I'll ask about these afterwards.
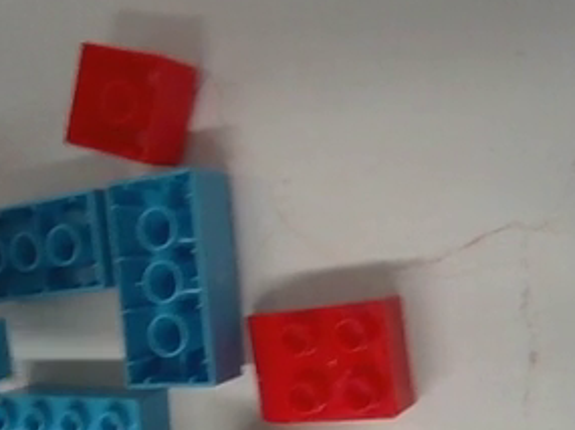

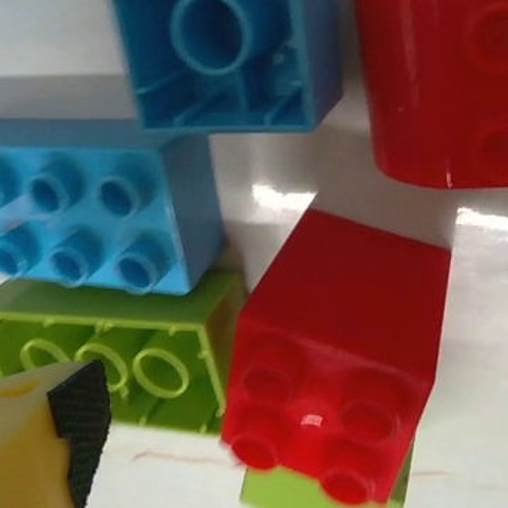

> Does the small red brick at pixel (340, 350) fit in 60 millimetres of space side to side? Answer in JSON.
{"estimate": true}
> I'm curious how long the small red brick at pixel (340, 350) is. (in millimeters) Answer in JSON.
{"estimate_mm": 47}
